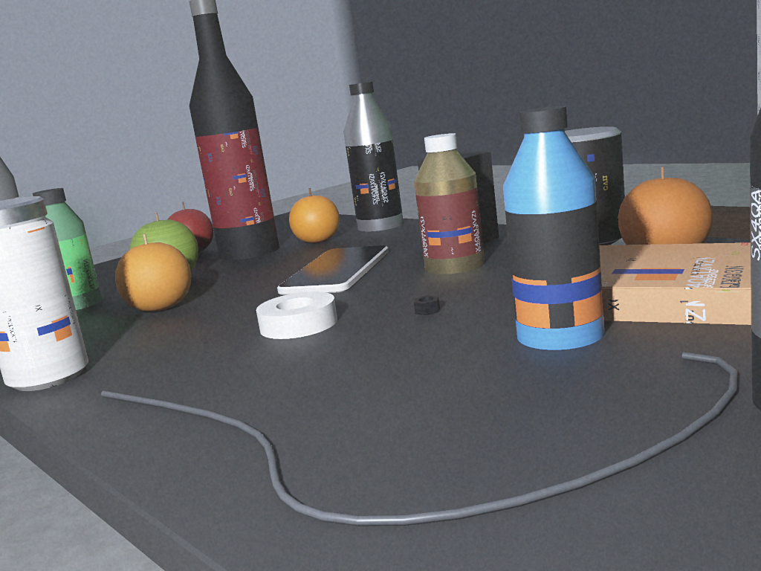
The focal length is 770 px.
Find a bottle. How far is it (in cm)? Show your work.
Pixel: (229, 146)
Endpoints: (195, 134), (256, 122)
Size in pixels = √((256 − 195)² + (134 − 122)²) = 62 px
Real size ≈ 7.3 cm
Distance = focal length × real size ÷ size in pixels = 770 × 7.3 ÷ 62 = 90.7 cm
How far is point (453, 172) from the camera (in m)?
0.710
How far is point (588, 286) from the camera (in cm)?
50.1
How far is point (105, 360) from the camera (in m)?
0.619
